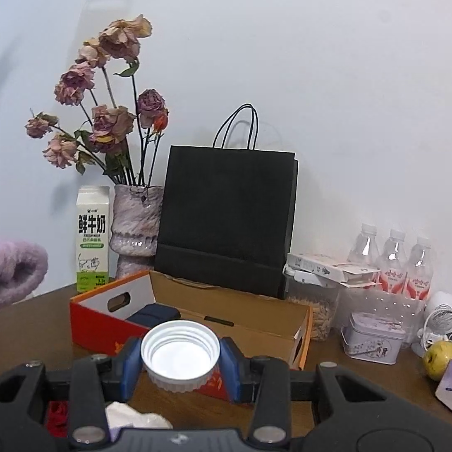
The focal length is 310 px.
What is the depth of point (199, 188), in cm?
56.4
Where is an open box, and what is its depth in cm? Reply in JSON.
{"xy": [234, 311], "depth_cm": 56.1}
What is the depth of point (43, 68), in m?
0.810
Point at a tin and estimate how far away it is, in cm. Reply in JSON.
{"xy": [372, 338], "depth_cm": 44.3}
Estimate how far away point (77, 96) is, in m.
0.565
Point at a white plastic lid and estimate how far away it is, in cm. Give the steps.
Pixel: (180, 354)
Edge pixels: (179, 319), (182, 392)
Size in pixels = √((182 − 179)² + (392 − 319)²) = 73 px
Actual size ≈ 3.4 cm
Distance = focal length × actual size / size in pixels = 310 × 3.4 / 73 = 14.4 cm
